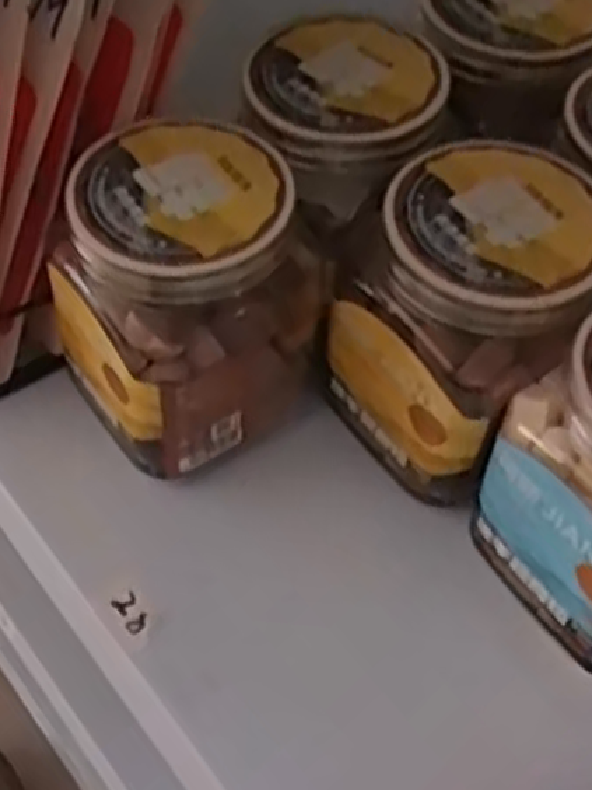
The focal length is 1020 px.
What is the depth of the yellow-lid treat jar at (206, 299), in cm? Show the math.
Edges: (178, 120), (178, 477)
Actual size ≈ 14.2 cm
Size in pixels = 477 - 120 = 357 px
Depth = focal length × actual size / size in pixels = 1020 × 14.2 / 357 = 40.6 cm
